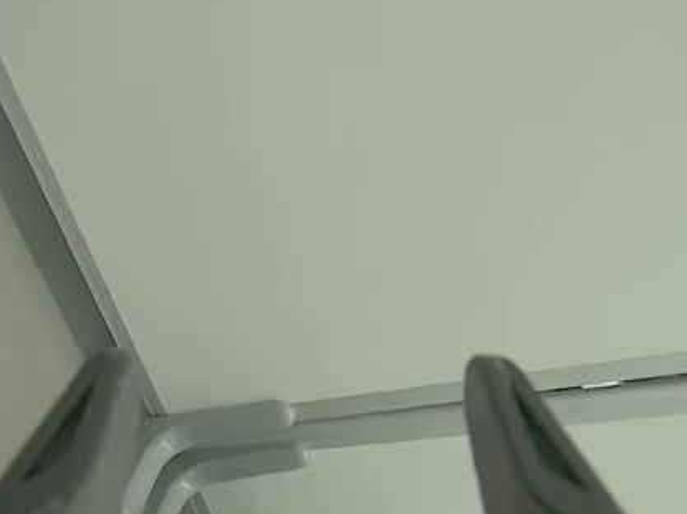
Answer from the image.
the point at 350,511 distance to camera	39.5 in
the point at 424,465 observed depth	37.5 in
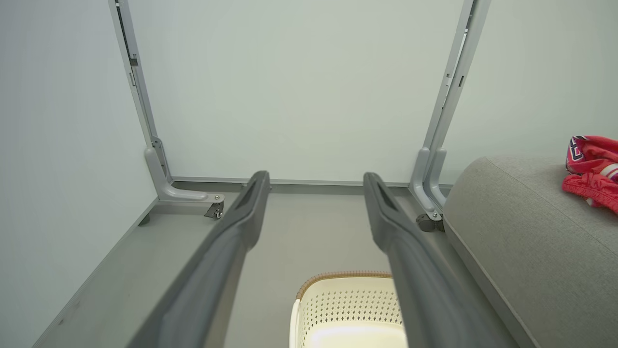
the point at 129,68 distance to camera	23.6 in
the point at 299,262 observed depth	26.9 in
